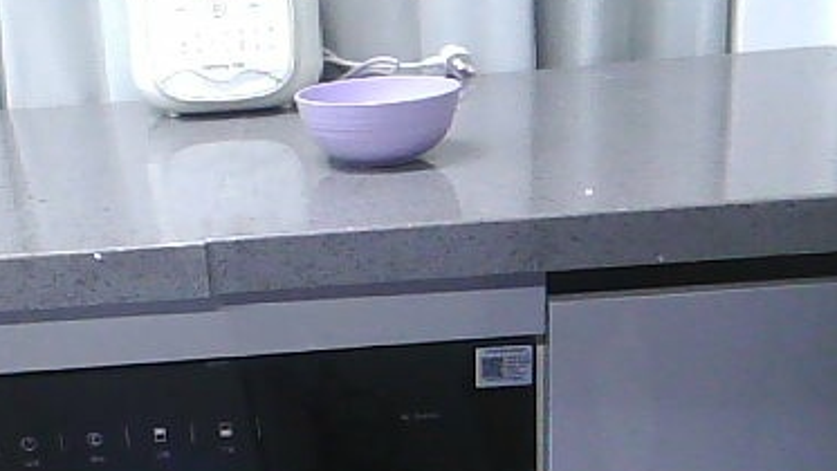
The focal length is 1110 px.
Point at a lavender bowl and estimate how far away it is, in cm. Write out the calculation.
Location: (369, 119)
Edge pixels: (308, 126), (451, 115)
Size in pixels = sqrt((451 - 308)**2 + (126 - 115)**2) = 143 px
Actual size ~ 11.3 cm
Distance from the camera = focal length * actual size / size in pixels = 1110 * 11.3 / 143 = 87.7 cm
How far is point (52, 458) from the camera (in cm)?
81.0
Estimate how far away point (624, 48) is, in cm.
135.3
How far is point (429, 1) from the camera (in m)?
1.319
